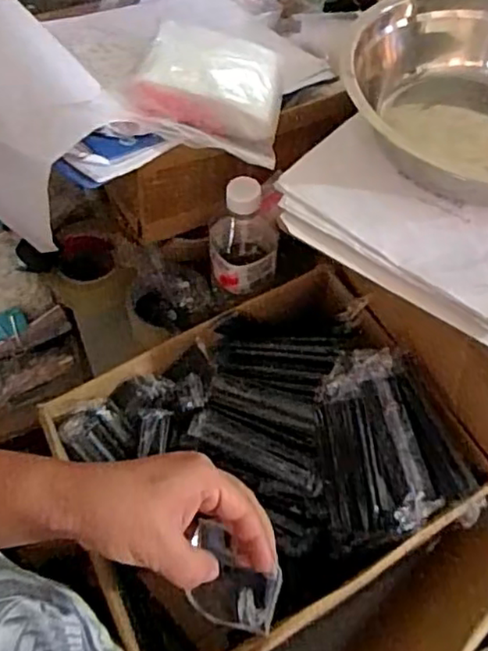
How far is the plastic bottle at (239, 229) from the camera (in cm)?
58.7
